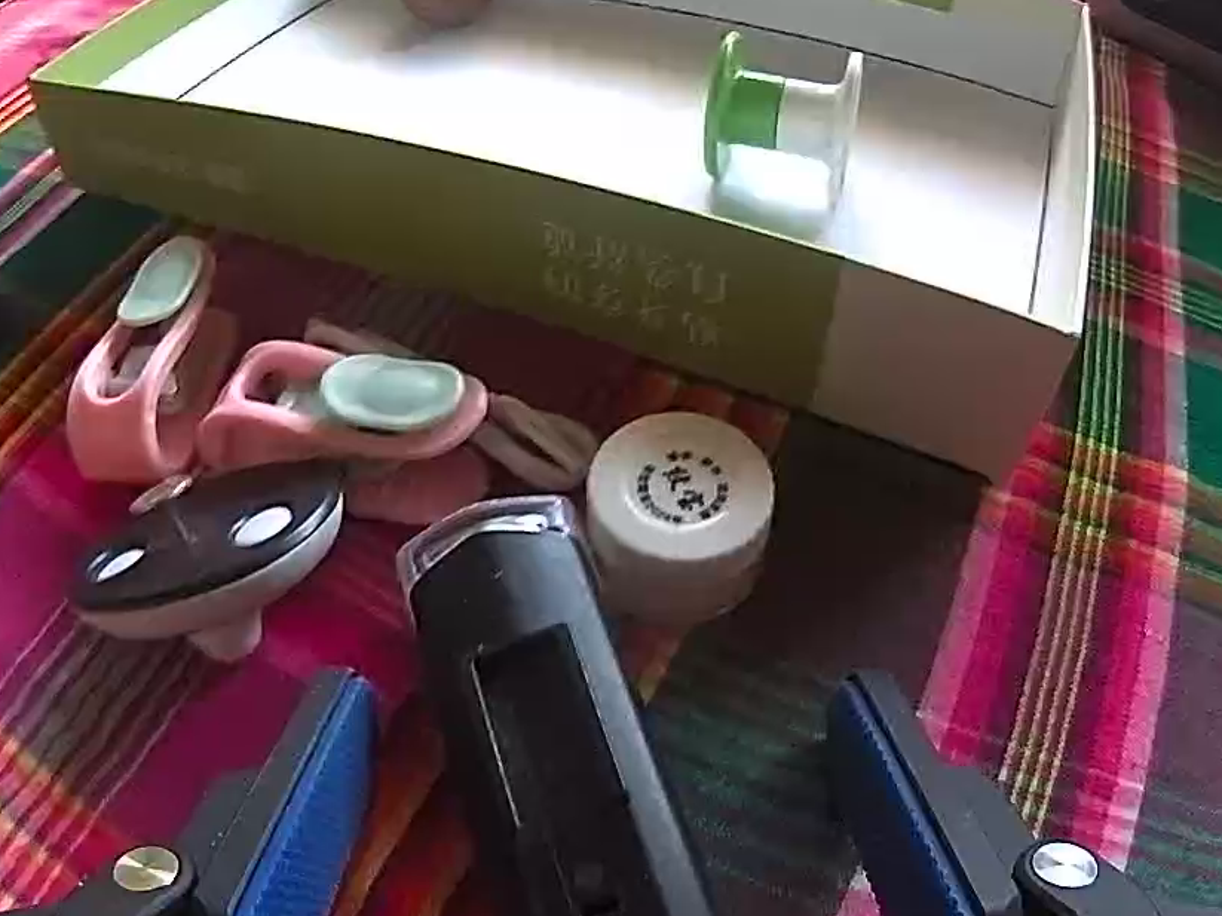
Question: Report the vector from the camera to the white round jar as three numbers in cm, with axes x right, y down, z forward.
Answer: (1.2, 0.6, 12.5)

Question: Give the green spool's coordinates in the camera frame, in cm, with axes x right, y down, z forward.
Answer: (3.8, -7.0, 17.6)

